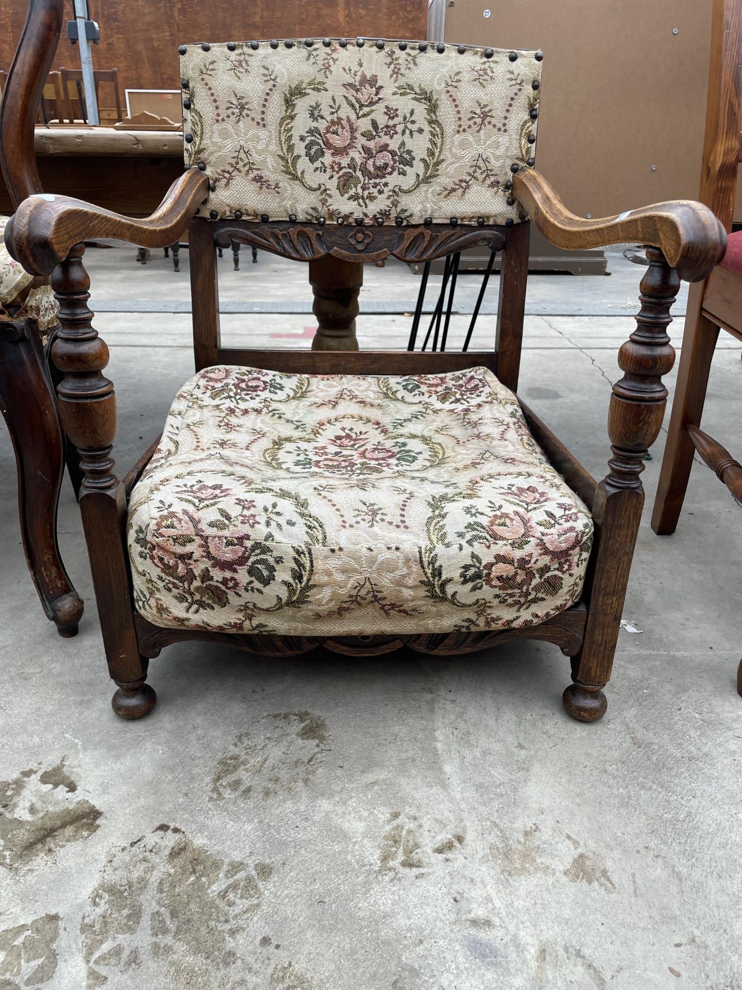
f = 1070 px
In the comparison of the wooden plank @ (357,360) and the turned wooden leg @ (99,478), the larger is the turned wooden leg.
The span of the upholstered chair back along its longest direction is 0.5 m.
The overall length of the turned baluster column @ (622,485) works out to 0.5 m.
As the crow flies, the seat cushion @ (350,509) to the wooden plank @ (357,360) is 0.5 m.
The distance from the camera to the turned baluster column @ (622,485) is 1.2 m.
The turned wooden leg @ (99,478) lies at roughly 1.2 m from the camera.
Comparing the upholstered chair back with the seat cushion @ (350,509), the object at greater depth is the upholstered chair back.
